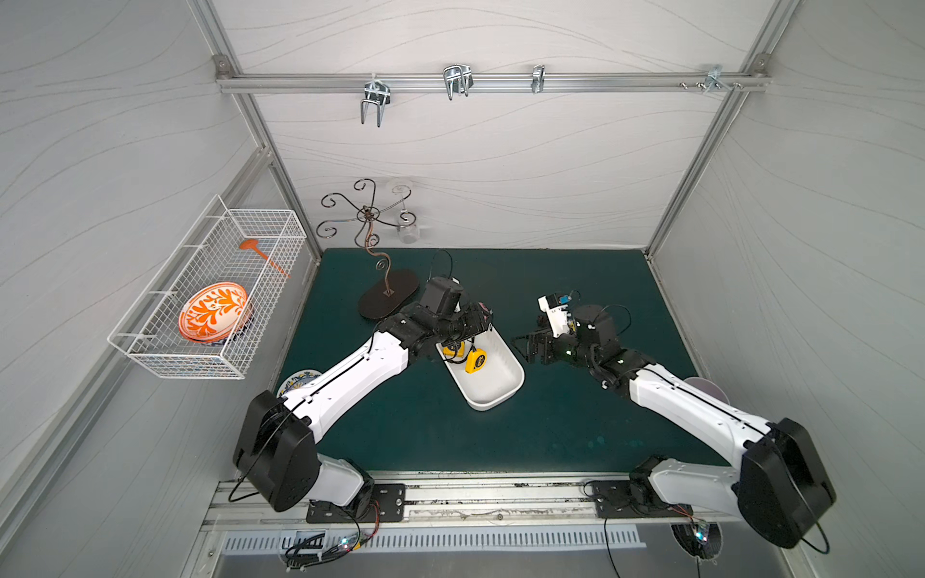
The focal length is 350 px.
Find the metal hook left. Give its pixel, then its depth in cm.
(377, 92), 79.6 cm
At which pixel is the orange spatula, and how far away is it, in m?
(247, 244), 0.794 m
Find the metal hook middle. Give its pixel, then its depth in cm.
(458, 78), 78.2 cm
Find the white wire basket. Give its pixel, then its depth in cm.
(210, 307), 64.7 cm
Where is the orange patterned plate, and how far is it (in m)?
(215, 312), 0.651 m
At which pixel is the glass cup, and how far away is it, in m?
(408, 231), 1.027 m
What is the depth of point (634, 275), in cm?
119.5
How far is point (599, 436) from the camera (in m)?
0.84
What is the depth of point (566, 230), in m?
1.20
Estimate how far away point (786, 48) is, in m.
0.77
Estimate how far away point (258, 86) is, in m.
0.80
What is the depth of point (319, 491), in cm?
52.2
